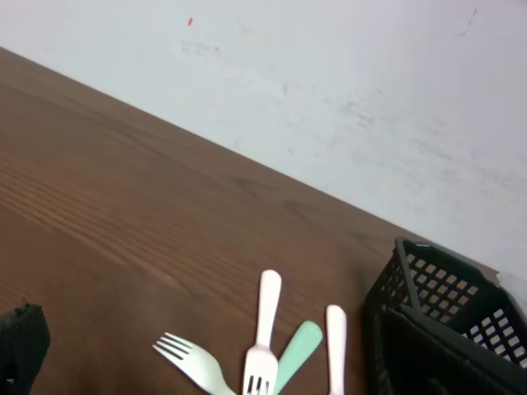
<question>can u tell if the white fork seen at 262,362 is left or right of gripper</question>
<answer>For the white fork seen at 262,362, it's right.</answer>
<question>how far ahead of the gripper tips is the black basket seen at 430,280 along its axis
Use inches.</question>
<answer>Still 9.3 inches.</answer>
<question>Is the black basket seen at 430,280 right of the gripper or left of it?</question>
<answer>Easy: right.</answer>
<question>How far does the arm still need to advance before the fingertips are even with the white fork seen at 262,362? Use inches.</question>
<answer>The white fork seen at 262,362: 5.4 inches.</answer>
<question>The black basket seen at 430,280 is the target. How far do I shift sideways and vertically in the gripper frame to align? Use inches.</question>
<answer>Move the gripper 9.4 inches right and 7.0 inches down.</answer>
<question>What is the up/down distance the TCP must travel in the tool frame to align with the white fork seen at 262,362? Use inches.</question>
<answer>Target offset 7.3 inches down.</answer>
